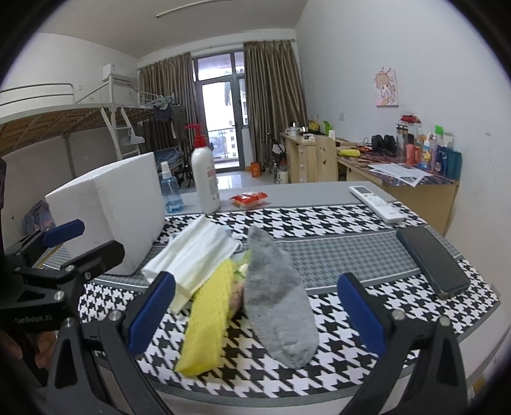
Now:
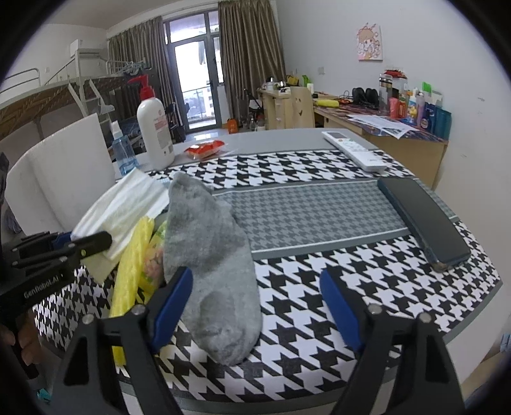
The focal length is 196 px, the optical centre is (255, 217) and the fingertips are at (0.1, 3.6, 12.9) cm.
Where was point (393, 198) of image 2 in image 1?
[408, 245]
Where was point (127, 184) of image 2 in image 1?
[198, 229]
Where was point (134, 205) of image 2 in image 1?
[207, 247]
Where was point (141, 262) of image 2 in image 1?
[228, 294]
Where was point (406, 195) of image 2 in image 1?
[419, 241]
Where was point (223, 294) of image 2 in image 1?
[290, 318]
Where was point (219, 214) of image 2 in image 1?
[283, 260]
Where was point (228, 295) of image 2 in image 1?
[294, 319]
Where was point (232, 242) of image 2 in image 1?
[292, 281]
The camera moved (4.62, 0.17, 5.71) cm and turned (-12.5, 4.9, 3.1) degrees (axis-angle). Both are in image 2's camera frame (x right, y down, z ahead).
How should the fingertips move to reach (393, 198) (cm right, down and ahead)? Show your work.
Same point in image 1: (408, 245)
Lens distortion: too large to triangulate
Estimated depth ≈ 20.2 cm
Right of the camera ≈ 17.4 cm
Down from the camera ≈ -2.4 cm
Offset = (right, down, depth) − fingertips = (17.4, -2.4, 20.2) − (0.1, 3.6, 12.9) = (17.3, -6.0, 7.3) cm
Between the fingers? no
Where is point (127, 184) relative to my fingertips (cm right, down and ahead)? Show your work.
Same point in image 1: (198, 229)
Lens distortion: too large to triangulate
Estimated depth ≈ 19.0 cm
Right of the camera ≈ -14.9 cm
Down from the camera ≈ -3.8 cm
Offset = (right, down, depth) − fingertips = (-14.9, -3.8, 19.0) − (0.1, 3.6, 12.9) = (-15.0, -7.4, 6.1) cm
Between the fingers? no
